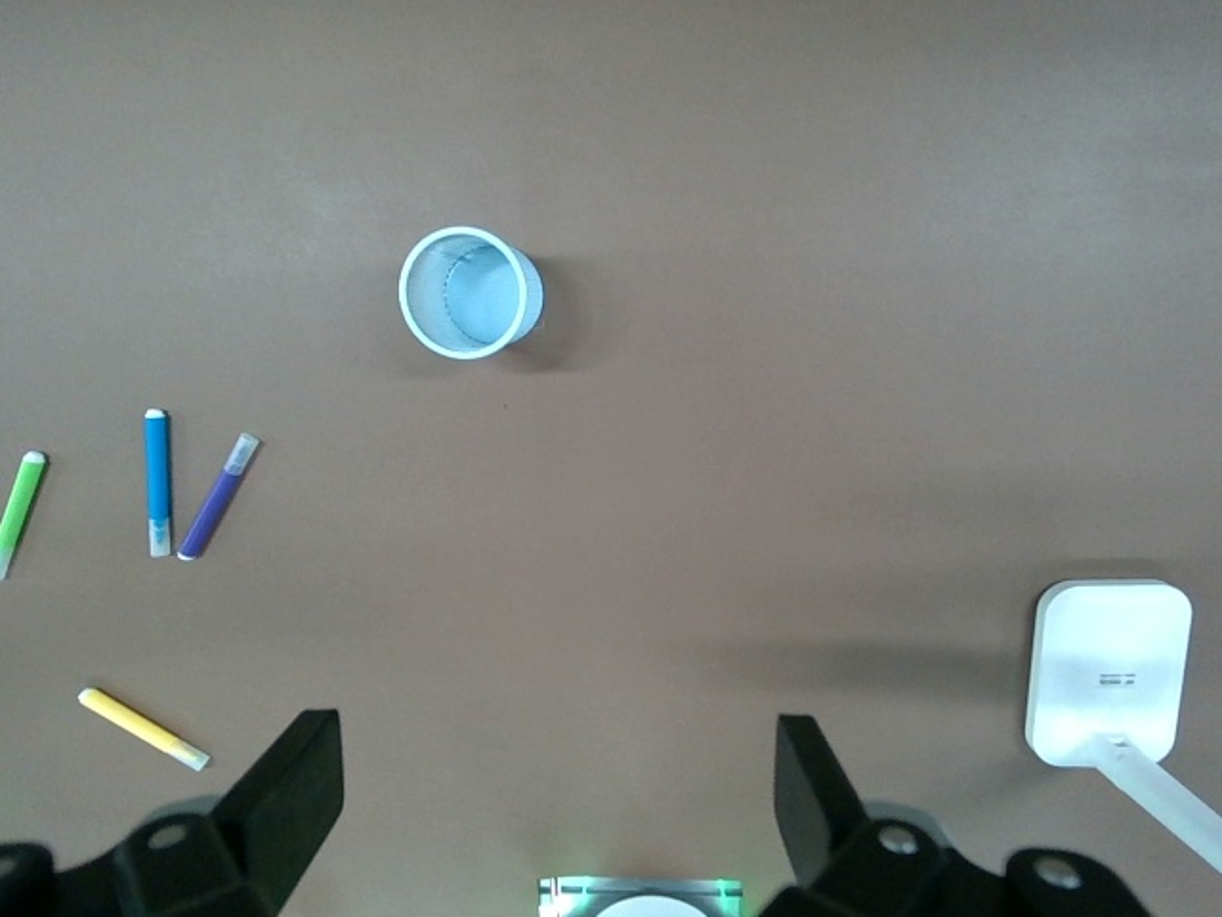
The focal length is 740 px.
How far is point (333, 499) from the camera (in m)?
0.65
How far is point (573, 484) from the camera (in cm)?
63.6
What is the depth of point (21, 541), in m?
0.68
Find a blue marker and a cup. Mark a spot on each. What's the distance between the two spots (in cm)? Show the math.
Blue marker: at (155, 419), depth ≈ 64.1 cm
Cup: at (468, 287), depth ≈ 60.4 cm
Gap across the image ≈ 30.1 cm
Depth gap = 64.1 - 60.4 = 3.7 cm
Total distance = sqrt(gap across the image^2 + depth gap^2) = sqrt(30.1^2 + 3.7^2) = 30.3 cm
